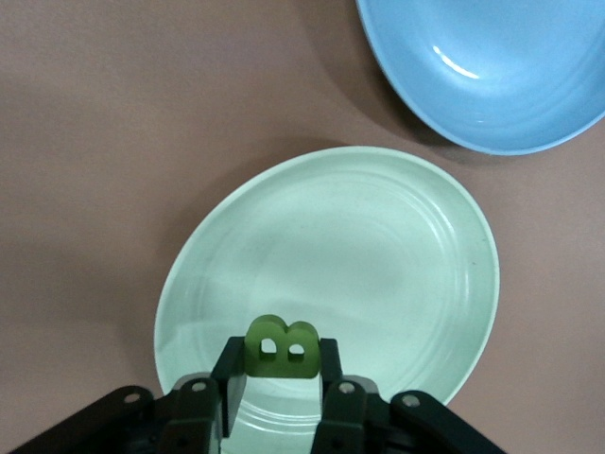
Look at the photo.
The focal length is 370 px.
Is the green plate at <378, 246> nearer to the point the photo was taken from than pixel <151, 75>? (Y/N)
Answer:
N
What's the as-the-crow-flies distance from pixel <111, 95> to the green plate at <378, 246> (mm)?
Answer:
155 millimetres
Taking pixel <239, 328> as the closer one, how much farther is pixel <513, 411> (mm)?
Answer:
101 millimetres
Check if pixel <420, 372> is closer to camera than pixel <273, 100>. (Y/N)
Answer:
N
